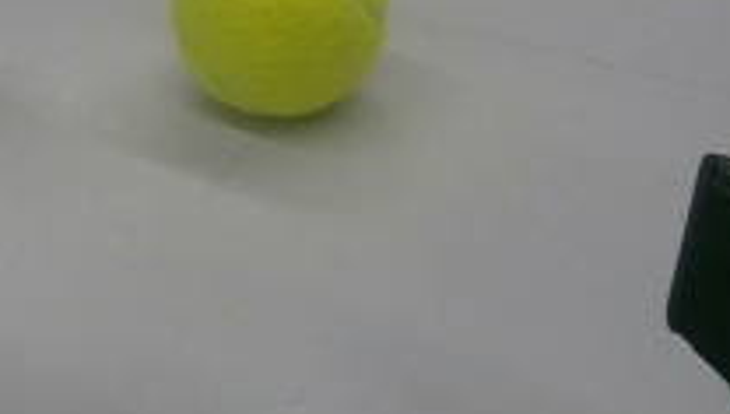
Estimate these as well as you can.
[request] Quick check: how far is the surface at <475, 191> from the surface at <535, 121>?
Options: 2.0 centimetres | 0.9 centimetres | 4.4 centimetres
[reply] 4.4 centimetres
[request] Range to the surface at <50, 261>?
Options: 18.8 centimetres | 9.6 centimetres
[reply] 18.8 centimetres
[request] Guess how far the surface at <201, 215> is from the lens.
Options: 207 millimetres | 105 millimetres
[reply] 207 millimetres
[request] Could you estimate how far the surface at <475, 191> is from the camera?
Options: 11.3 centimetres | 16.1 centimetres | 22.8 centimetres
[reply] 22.8 centimetres
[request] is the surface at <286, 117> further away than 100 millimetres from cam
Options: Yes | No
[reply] Yes
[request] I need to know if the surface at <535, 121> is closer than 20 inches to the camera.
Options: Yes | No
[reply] Yes
